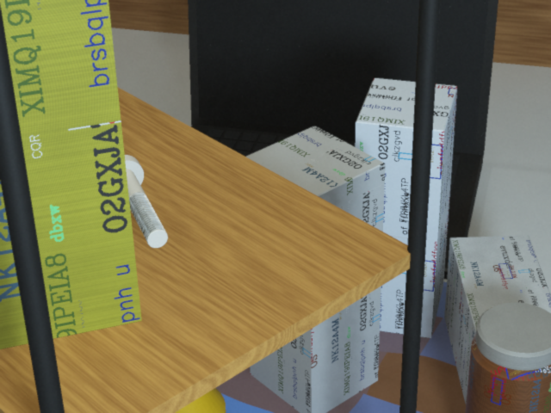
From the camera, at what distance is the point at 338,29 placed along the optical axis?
117.7 cm

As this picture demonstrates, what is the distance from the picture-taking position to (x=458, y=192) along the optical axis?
1.140 m

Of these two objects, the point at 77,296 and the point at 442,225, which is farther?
the point at 442,225

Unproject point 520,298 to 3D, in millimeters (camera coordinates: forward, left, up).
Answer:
(883, -182, -69)

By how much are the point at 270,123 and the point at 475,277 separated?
0.395 meters

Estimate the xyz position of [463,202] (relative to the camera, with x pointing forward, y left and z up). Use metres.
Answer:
(1.125, -0.178, 0.004)

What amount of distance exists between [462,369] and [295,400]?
5.16 inches

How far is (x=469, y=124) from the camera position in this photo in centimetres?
118.6

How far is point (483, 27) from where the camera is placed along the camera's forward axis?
113.9cm

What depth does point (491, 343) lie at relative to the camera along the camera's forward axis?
0.785m

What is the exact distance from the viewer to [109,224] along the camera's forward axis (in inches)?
22.36

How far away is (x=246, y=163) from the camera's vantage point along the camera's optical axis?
2.407ft

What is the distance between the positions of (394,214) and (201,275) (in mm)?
313

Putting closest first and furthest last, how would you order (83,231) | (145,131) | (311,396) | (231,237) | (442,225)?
(83,231) < (231,237) < (145,131) < (311,396) < (442,225)

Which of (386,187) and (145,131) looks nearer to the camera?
(145,131)

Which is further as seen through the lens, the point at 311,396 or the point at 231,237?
the point at 311,396

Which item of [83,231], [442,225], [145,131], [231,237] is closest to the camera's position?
[83,231]

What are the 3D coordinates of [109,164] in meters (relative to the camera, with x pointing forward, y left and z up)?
(0.551, 0.077, 0.019)

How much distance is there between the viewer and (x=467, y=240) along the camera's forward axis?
0.948 metres

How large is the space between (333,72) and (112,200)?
0.664 meters

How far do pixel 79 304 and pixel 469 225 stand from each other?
23.17 inches

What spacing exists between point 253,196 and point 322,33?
51.3 cm

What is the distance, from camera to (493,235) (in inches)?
43.28
